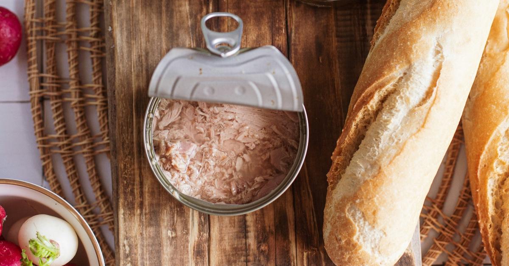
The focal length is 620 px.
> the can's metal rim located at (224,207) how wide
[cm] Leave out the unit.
7.7
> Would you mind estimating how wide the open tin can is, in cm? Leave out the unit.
7.4
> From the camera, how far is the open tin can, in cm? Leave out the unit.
29.6
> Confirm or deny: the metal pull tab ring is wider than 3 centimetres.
No
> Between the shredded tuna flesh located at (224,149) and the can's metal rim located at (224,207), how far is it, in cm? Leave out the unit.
3.1
